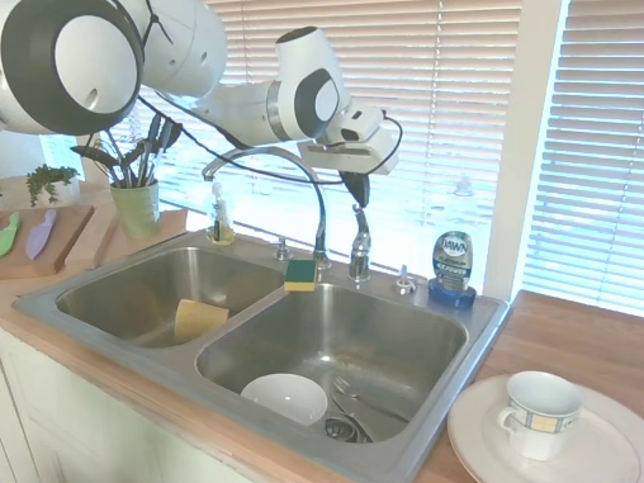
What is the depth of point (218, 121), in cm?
72.6
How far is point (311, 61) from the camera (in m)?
0.719
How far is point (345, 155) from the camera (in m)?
0.862
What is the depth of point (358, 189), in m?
0.927
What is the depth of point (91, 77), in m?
0.367
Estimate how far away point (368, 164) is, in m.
0.843
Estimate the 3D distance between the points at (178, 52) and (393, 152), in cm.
42.7
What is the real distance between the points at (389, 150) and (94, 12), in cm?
53.6
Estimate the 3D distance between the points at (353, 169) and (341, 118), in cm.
10.6
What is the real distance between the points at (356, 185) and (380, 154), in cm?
12.4
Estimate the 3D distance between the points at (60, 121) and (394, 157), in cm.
56.8
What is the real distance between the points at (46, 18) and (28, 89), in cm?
5.0
